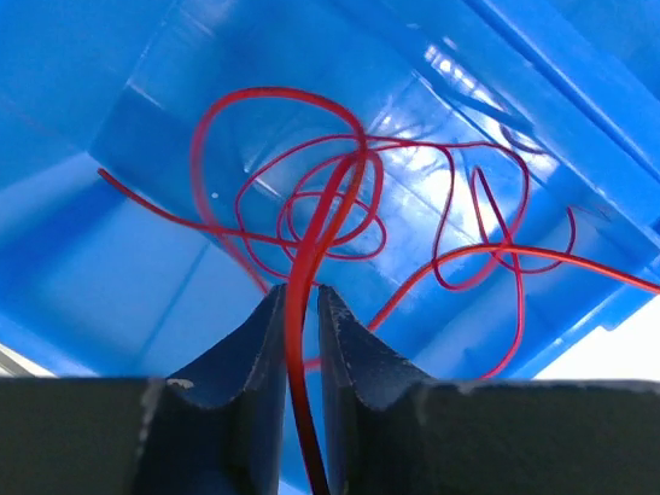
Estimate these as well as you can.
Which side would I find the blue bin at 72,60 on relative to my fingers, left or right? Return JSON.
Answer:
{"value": "left"}
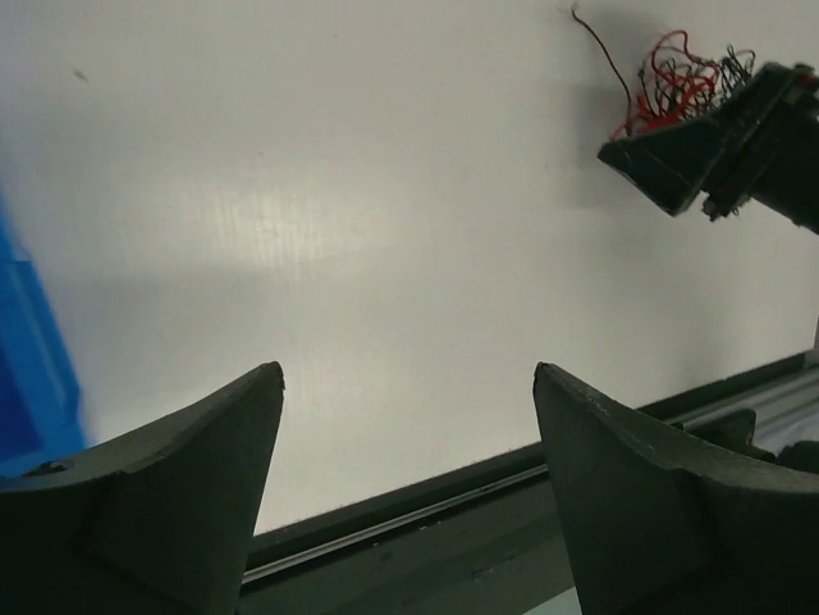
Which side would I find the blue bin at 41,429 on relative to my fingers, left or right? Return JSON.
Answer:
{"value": "left"}
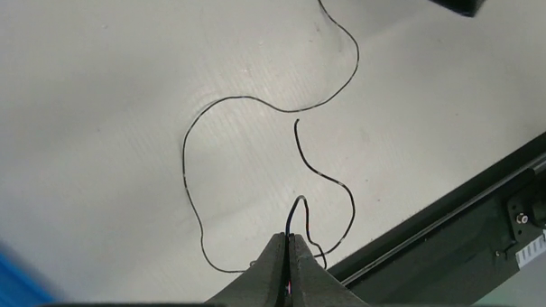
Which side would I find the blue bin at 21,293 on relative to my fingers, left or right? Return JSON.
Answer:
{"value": "left"}
